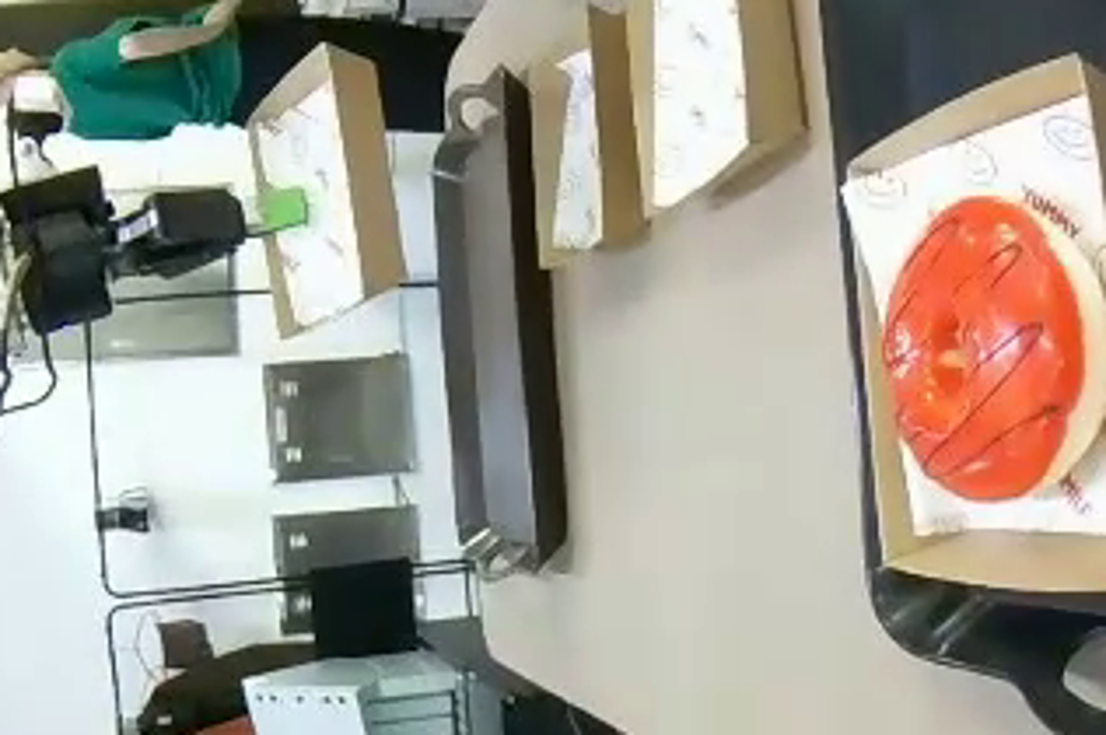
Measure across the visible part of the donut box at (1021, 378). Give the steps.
Real size: about 15.0 cm
Edges: (991, 86), (1043, 588)
Size in pixels = sqrt((1043 - 991)^2 + (588 - 86)^2) = 505 px
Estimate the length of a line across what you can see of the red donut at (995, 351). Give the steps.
Real size: about 9.2 cm
Edges: (997, 197), (997, 498)
Size in pixels = 498 - 197 = 301 px
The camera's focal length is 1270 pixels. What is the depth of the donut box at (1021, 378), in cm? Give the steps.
Distance from the camera = focal length * real size / size in pixels = 1270 * 15.0 / 505 = 37.7 cm
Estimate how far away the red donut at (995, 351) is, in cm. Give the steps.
Distance from the camera = focal length * real size / size in pixels = 1270 * 9.2 / 301 = 38.8 cm
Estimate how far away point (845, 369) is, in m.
0.532
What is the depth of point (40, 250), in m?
0.653
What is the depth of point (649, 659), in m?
0.790
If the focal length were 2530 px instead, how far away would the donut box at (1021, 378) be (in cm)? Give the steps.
Distance from the camera = focal length * real size / size in pixels = 2530 * 15.0 / 505 = 75.1 cm
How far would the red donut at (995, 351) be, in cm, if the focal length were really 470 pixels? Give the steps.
Distance from the camera = focal length * real size / size in pixels = 470 * 9.2 / 301 = 14.4 cm
